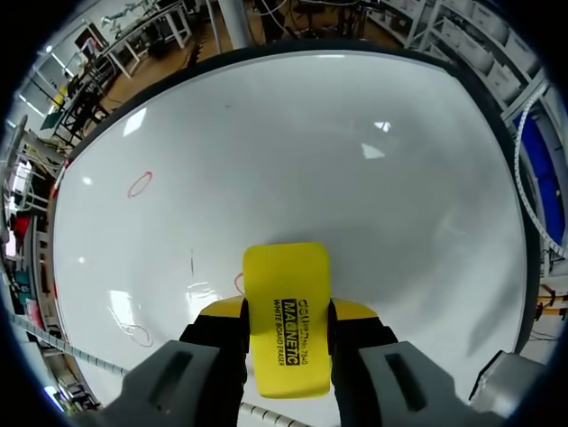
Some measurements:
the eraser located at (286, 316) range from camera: 9.0 centimeters
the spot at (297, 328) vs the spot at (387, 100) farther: The spot at (387, 100)
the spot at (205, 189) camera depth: 14.8 centimeters
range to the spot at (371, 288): 11.9 centimeters
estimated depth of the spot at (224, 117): 16.5 centimeters
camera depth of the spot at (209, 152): 15.7 centimeters
